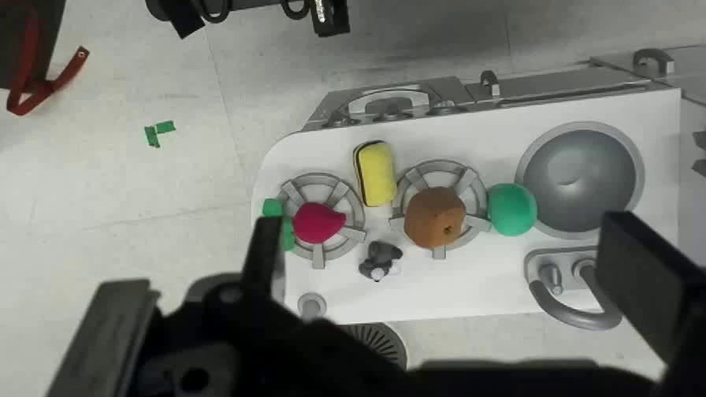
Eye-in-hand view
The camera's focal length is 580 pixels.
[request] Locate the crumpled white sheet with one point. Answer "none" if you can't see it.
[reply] none
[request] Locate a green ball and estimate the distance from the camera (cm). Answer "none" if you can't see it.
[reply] (511,209), 75.2cm
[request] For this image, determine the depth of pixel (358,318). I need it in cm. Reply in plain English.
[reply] Estimated at 90.2cm.
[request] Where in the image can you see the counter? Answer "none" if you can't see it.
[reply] (491,290)
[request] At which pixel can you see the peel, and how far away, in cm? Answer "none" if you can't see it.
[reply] none
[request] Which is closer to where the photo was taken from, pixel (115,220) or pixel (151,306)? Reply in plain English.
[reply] Pixel (151,306) is in front.
